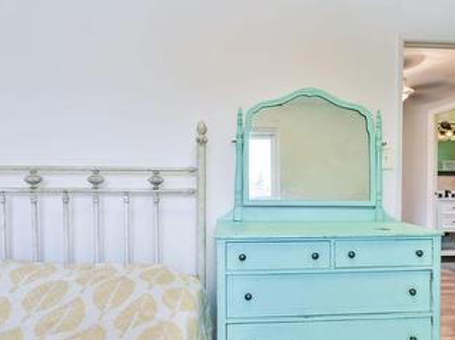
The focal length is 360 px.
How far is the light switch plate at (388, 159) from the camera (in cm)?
216.6
